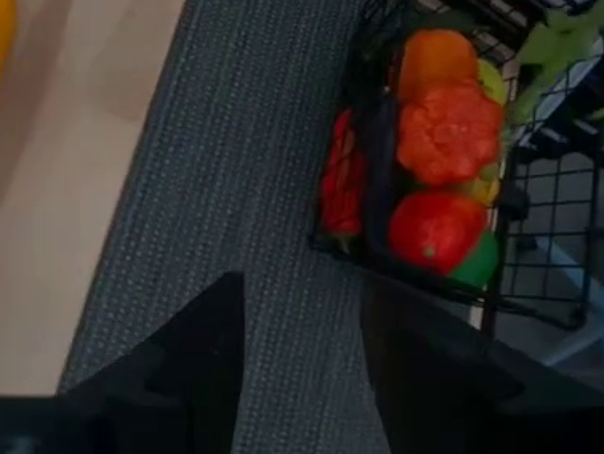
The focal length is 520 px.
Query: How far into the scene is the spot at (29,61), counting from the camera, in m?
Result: 0.348
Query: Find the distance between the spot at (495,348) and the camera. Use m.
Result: 0.076
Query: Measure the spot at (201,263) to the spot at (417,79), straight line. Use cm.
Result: 21.9
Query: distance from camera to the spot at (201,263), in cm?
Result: 39.5
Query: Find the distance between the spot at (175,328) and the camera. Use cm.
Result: 7.8
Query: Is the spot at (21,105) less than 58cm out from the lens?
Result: Yes
